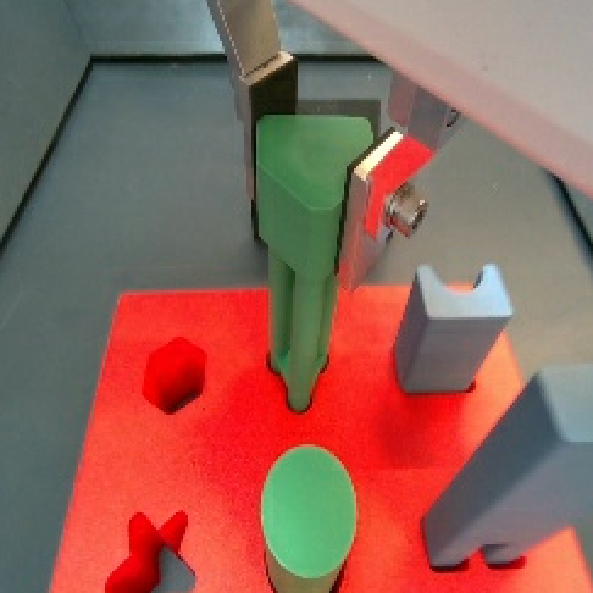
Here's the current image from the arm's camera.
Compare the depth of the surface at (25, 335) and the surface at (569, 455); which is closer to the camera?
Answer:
surface at (569, 455)
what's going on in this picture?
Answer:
a gripper is holding a green block at a hole in a red board, with other green and blue-grey blocks standing in the board and a couple of shaped holes left empty.
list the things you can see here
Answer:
a metal gripper, a red board with shaped holes, two green blocks, two blue-grey blocks and a grey surface.
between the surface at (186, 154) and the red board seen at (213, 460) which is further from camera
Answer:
surface at (186, 154)
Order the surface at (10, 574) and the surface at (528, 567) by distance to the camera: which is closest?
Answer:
surface at (528, 567)
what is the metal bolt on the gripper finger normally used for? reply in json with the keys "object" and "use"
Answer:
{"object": "bolt", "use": "fastening parts together"}
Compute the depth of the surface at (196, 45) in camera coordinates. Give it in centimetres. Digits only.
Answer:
45.1
